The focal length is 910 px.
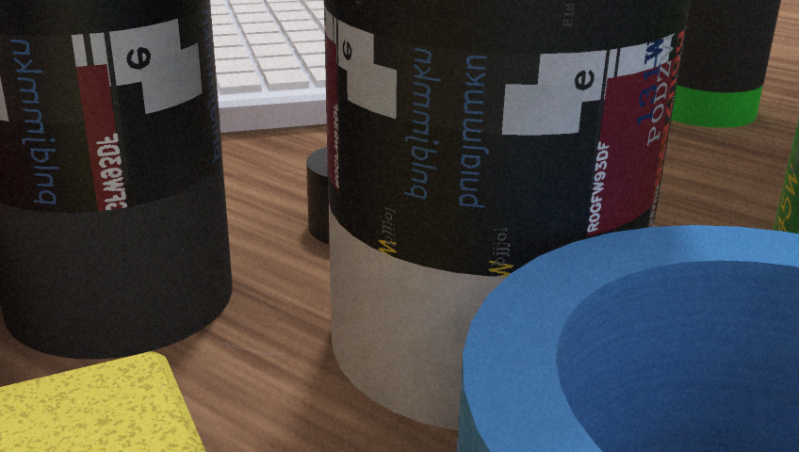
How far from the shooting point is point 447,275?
0.599ft

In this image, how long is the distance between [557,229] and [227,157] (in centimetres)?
18.4

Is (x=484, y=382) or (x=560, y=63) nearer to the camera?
(x=484, y=382)

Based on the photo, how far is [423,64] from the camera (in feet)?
0.541

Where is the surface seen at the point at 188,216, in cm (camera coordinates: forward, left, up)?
(21.8, 5.1, 0.2)

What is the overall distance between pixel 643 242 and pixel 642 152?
1.8 cm

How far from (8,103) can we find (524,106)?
0.358ft

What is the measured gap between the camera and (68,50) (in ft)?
0.610

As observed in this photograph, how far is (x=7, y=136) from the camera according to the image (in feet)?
0.642

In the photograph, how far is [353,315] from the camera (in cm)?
20.4

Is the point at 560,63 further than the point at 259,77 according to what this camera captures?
No

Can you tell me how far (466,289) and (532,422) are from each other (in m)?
0.057

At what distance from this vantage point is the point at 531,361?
5.57 inches

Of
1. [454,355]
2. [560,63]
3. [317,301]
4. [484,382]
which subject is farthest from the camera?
[317,301]

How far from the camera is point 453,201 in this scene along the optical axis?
17.5 centimetres

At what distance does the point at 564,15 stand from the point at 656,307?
5.8cm

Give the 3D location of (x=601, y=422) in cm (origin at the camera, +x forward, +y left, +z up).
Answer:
(18.1, -4.0, -3.9)

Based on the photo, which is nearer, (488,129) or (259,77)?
(488,129)

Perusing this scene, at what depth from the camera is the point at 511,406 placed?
0.132 meters

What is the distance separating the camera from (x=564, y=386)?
0.163m

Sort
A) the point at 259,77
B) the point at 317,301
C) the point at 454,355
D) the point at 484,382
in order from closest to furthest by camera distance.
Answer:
the point at 484,382 → the point at 454,355 → the point at 317,301 → the point at 259,77

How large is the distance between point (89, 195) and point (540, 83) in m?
0.103

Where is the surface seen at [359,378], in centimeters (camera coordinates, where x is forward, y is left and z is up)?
(21.0, 0.9, -3.5)
